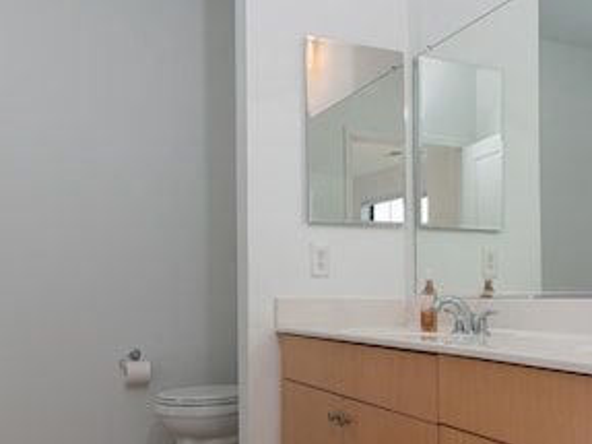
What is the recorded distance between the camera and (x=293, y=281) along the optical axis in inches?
84.8

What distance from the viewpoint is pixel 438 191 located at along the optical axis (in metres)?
2.23

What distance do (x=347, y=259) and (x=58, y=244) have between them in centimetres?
163

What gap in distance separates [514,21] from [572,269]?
757mm

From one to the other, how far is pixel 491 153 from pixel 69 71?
2.20 metres

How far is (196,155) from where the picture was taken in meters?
3.46

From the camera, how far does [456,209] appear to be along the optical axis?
2.14 meters

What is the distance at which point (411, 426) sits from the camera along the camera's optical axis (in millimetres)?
1385

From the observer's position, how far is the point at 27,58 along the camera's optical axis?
10.6ft

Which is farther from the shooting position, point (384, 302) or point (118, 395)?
point (118, 395)

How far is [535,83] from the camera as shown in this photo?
6.07 feet

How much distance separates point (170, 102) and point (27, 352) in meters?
1.45

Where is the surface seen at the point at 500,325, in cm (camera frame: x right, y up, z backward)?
(62, -32, -187)

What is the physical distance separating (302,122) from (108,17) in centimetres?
165

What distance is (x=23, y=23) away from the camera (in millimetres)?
3228

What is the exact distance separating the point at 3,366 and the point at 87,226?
78 centimetres

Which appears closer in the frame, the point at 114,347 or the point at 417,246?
the point at 417,246

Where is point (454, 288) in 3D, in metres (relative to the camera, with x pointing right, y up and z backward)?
(0.53, -0.22, -2.08)

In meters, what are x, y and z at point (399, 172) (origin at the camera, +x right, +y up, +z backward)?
(0.38, 0.17, -2.34)

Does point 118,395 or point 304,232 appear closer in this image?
point 304,232

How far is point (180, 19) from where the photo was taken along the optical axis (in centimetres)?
352
